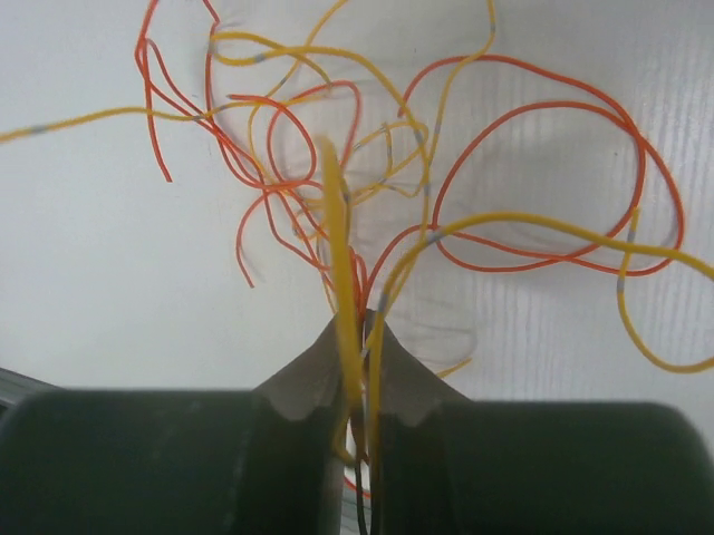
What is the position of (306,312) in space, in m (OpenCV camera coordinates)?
(-0.027, 0.025, 0.245)

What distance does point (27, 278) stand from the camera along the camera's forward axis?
356 mm

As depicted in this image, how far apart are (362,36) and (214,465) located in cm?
19.5

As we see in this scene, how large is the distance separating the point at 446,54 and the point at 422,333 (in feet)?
0.418

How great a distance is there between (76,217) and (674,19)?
349 millimetres

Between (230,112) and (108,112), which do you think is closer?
(230,112)

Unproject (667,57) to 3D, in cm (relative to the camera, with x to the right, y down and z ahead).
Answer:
(10.8, -7.2, 14.7)

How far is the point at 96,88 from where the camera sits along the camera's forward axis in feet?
0.863

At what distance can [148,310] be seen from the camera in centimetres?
30.3

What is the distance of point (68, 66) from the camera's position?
267 millimetres

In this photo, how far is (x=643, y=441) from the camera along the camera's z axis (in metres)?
0.030

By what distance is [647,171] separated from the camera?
0.158m

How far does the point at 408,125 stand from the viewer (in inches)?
7.48

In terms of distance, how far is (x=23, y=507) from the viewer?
0.028 metres

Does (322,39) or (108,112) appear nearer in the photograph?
(322,39)

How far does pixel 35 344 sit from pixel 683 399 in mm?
470

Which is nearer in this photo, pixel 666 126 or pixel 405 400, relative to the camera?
pixel 405 400
